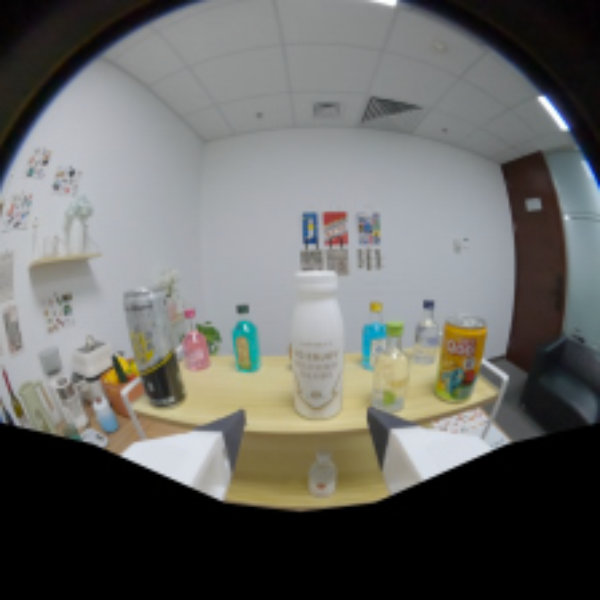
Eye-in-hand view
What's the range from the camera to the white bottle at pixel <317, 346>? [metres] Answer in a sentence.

Its depth is about 0.21 metres.

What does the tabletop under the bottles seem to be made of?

Pale wood

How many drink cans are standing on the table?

Two

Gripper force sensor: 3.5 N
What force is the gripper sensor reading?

The gripper force sensor reads 3.5 N.

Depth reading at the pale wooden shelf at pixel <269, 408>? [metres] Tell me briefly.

Looks like 0.24 metres.

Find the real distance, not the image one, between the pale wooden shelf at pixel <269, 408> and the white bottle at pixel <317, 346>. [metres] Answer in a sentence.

My estimate is 0.10 metres.

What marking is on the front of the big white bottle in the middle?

Printed lettering

